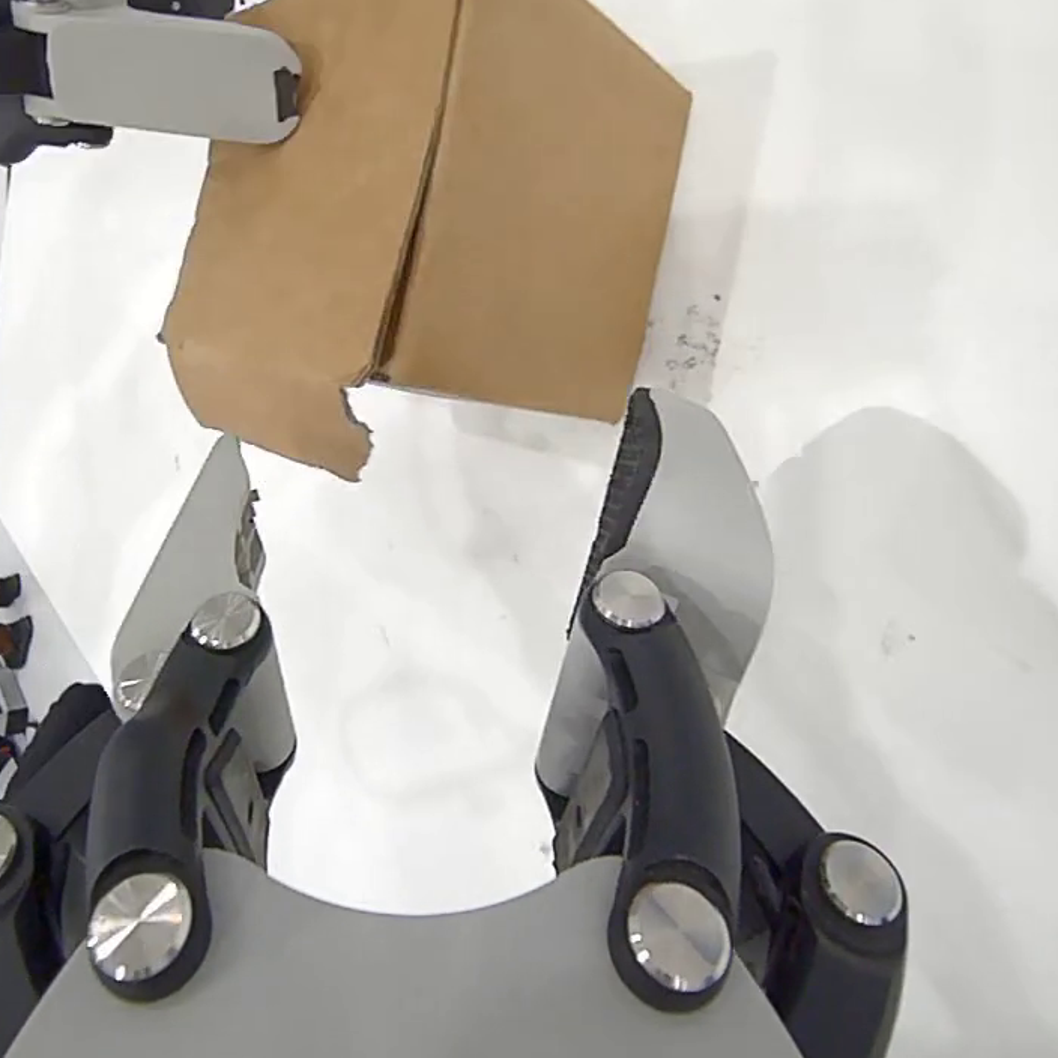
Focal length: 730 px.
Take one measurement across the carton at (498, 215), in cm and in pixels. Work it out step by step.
Real span: about 10.8 cm
Edges: (214, 145), (662, 256)
Apparent span = sqrt((662 - 214)^2 + (256 - 145)^2) = 462 px
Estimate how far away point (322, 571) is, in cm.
27.1
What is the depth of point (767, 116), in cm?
15.5
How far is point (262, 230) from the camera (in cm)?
15.3
